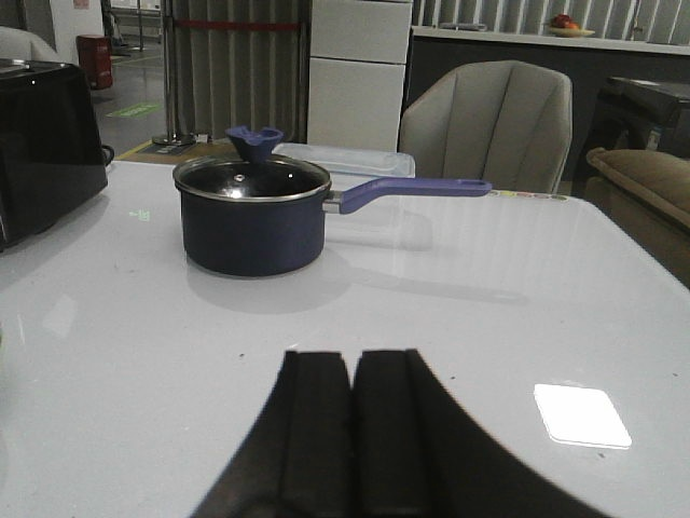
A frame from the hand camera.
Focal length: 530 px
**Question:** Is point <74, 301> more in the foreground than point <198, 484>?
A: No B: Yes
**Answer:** A

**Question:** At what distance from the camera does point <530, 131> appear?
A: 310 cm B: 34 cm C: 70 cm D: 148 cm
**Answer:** D

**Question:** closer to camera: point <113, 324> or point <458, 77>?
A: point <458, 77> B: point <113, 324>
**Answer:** B

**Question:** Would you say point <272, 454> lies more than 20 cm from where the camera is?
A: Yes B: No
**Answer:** B

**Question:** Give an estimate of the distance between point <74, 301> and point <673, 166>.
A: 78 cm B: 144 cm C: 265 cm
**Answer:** B

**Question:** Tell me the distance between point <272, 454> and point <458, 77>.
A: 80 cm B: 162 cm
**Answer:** B

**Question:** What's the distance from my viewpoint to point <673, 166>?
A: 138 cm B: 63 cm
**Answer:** A

